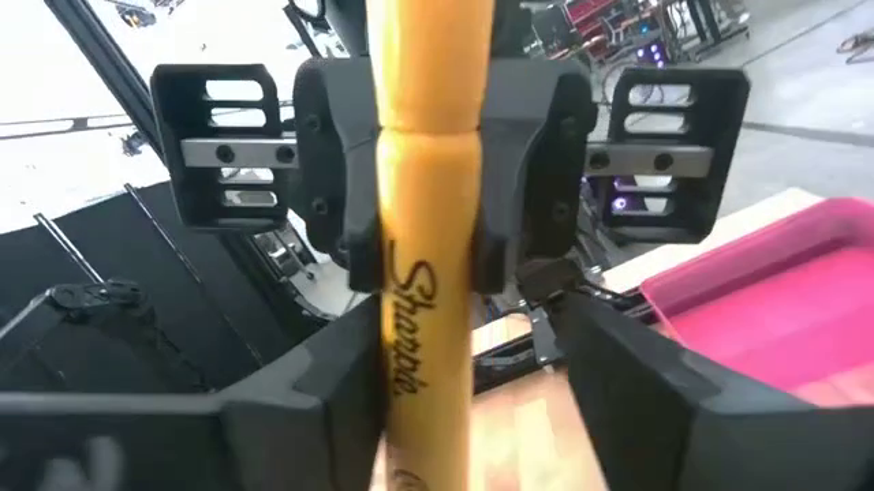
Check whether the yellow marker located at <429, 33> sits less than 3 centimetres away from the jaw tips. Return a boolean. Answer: False
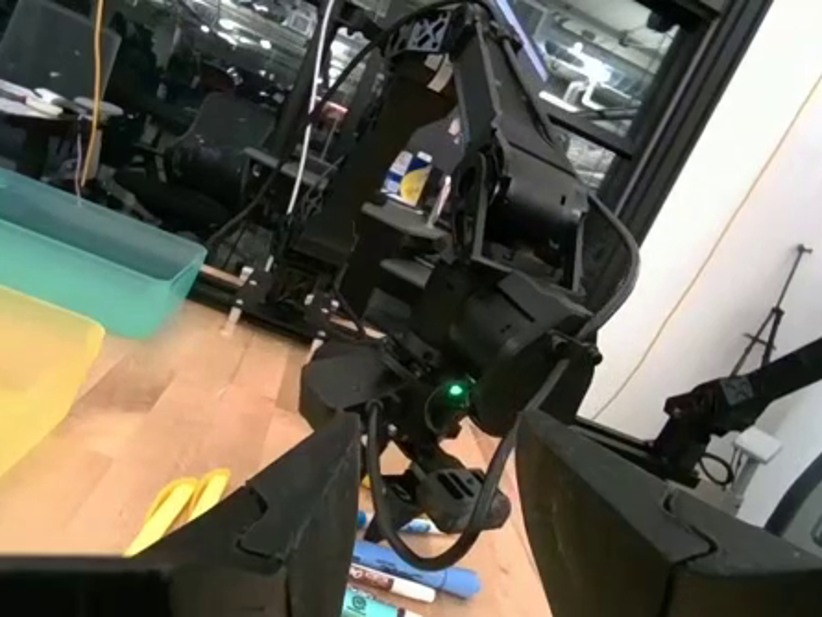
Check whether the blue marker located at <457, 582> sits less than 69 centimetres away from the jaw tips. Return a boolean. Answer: True
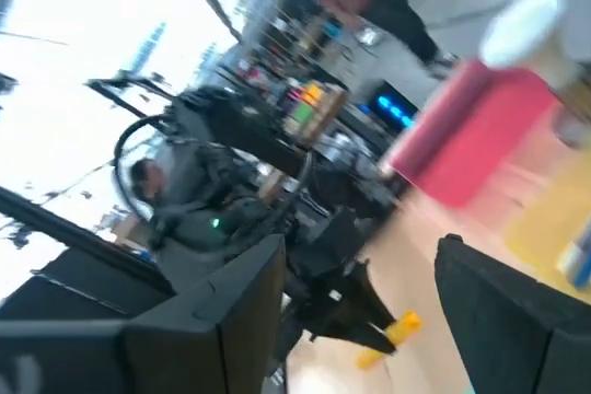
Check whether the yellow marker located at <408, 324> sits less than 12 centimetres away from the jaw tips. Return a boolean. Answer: False
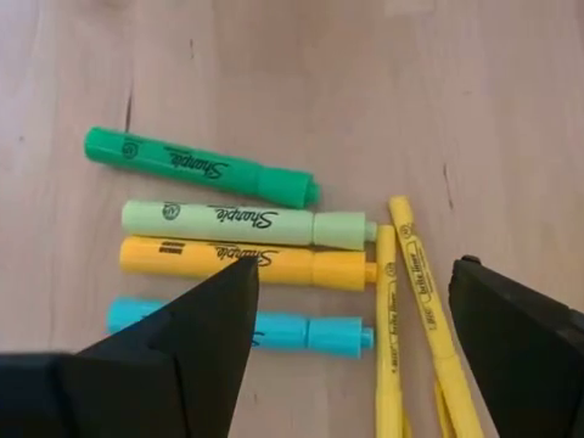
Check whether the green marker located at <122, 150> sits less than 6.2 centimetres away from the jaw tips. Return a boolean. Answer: False
